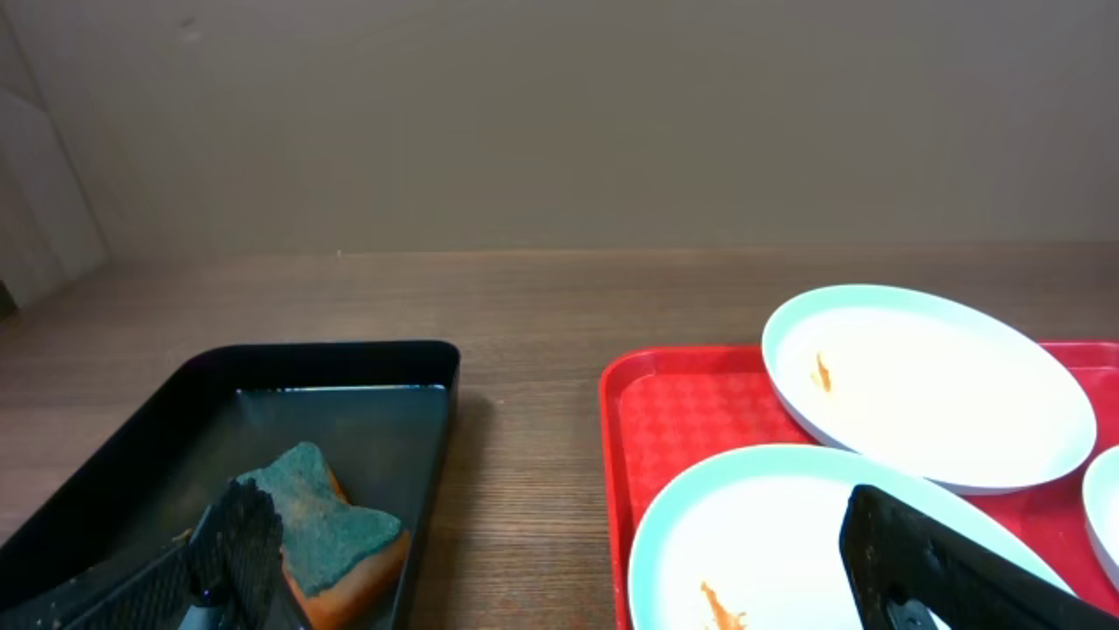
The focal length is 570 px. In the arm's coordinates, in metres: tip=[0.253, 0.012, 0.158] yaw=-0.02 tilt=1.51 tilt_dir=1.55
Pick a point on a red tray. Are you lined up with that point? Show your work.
Red tray: pixel (689, 403)
Spot straight below the gripper: below the image
Offset right in the image ≈ 0.083 m
Offset up in the image ≈ 0.236 m
Image right, in the arm's axes = (cos(yaw), sin(yaw)) = (cos(-0.02), sin(-0.02)) = (1.000, -0.020)
Image up, in the arm's axes = (-sin(yaw), cos(yaw)) = (0.020, 1.000)
Move = offset right * image right + offset up * image up = 0.083 * (1.000, -0.020) + 0.236 * (0.020, 1.000) = (0.088, 0.234) m
New position = tip + move = (0.253, 0.012) + (0.088, 0.234) = (0.341, 0.246) m
Distance to move = sqrt(0.088^2 + 0.234^2) = 0.250 m
Lined up (within 0.02 m)? 0.250 >= 0.02, so no
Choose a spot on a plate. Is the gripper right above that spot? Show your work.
Plate: pixel (915, 384)
Spot straight below the gripper: below the image
Offset right in the image ≈ 0.237 m
Offset up in the image ≈ 0.243 m
Image right, in the arm's axes = (cos(yaw), sin(yaw)) = (cos(-0.02), sin(-0.02)) = (1.000, -0.020)
Image up, in the arm's axes = (-sin(yaw), cos(yaw)) = (0.020, 1.000)
Move = offset right * image right + offset up * image up = 0.237 * (1.000, -0.020) + 0.243 * (0.020, 1.000) = (0.242, 0.238) m
New position = tip + move = (0.253, 0.012) + (0.242, 0.238) = (0.495, 0.250) m
Distance to move = sqrt(0.242^2 + 0.238^2) = 0.339 m
Lined up (within 0.02 m)? 0.339 >= 0.02, so no
